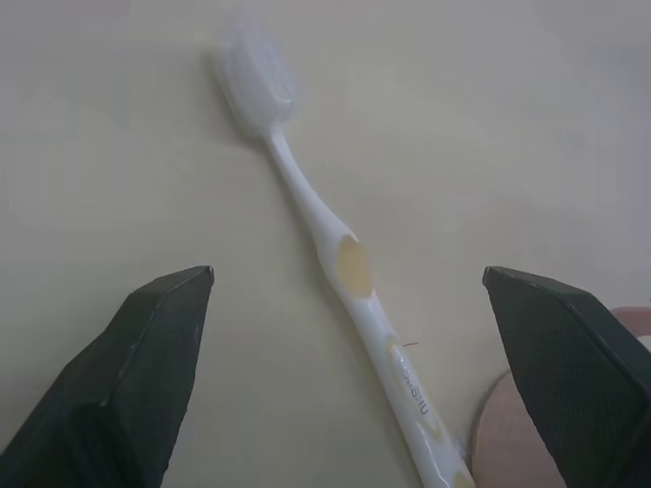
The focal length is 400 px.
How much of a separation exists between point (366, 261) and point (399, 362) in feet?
0.119

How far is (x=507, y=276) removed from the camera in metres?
0.093

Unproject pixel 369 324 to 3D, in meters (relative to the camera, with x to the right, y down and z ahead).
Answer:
(0.015, 0.027, 0.136)

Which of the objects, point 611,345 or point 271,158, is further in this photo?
point 271,158

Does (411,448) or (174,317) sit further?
(411,448)

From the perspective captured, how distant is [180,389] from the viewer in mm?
77

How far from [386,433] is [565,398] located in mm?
80

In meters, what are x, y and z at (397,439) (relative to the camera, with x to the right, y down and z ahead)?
(0.025, 0.067, 0.137)

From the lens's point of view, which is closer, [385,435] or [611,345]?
[611,345]

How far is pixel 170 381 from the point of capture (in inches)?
2.85

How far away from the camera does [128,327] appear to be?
0.066 meters

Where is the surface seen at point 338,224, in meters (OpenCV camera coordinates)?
(0.004, -0.008, 0.144)

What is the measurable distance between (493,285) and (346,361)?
2.39 inches

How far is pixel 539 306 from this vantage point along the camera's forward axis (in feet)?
0.256

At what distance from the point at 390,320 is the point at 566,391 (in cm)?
8.2

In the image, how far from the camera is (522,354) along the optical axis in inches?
3.28

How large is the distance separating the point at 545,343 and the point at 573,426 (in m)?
0.015

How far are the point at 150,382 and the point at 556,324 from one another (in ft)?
0.234

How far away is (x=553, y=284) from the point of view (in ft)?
0.262

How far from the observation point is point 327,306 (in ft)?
0.467

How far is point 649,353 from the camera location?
0.199 feet
